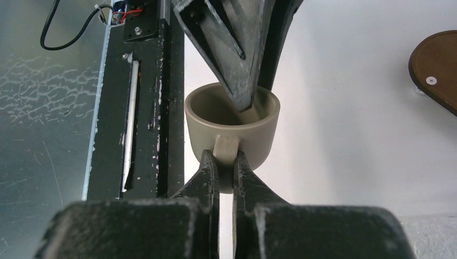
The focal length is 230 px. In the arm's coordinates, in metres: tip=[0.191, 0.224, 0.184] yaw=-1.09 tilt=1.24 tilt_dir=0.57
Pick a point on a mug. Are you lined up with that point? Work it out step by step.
Mug: pixel (227, 130)
Spot straight below the gripper: (227, 155)
Offset right in the picture ≈ 0.005 m
Offset up in the picture ≈ 0.010 m
Picture right, in the arm's axes = (cos(yaw), sin(yaw)) = (cos(-1.09), sin(-1.09)) = (0.462, -0.887)
Picture up, in the arm's axes = (-sin(yaw), cos(yaw)) = (0.887, 0.462)
Move = offset right * picture right + offset up * picture up = 0.005 * (0.462, -0.887) + 0.010 * (0.887, 0.462) = (0.011, 0.000) m
Goal = tip + move = (0.191, 0.224) + (0.011, 0.000) = (0.202, 0.224) m
Distance to move = sqrt(0.011^2 + 0.000^2) = 0.011 m
Lined up (within 0.02 m)? 0.011 < 0.02, so yes
